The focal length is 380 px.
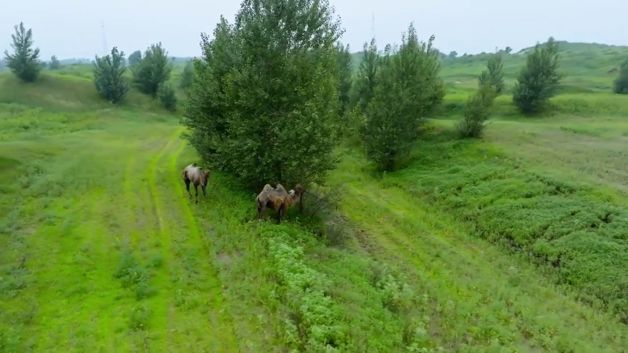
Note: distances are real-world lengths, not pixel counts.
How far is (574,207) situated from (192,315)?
20827 mm

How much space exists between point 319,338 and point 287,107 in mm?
13785

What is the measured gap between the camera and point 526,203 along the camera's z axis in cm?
2277

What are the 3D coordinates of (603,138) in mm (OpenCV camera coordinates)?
(23980, -3153, 31359)

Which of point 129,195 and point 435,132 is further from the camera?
point 435,132

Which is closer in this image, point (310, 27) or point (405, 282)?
point (405, 282)

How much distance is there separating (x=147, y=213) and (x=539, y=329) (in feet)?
57.0

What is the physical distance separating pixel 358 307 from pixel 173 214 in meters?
11.5

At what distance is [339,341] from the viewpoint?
31.4 ft

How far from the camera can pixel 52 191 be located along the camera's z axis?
20312 mm

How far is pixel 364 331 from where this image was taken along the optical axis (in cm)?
1033

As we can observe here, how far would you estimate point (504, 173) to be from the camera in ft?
88.4

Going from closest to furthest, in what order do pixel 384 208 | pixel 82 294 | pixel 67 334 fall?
pixel 67 334
pixel 82 294
pixel 384 208

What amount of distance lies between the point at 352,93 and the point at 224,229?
111 ft

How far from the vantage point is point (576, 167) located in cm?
2592

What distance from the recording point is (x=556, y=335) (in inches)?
509

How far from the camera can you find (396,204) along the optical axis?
2580cm

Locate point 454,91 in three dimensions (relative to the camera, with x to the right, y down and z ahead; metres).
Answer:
(22.40, -13.49, 60.28)

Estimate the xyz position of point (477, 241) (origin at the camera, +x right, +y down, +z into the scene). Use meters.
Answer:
(9.00, 3.59, 20.86)

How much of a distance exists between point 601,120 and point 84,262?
45.6 meters

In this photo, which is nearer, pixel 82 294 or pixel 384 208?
pixel 82 294

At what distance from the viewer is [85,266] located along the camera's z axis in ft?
44.3

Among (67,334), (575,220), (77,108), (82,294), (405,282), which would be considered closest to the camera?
(67,334)
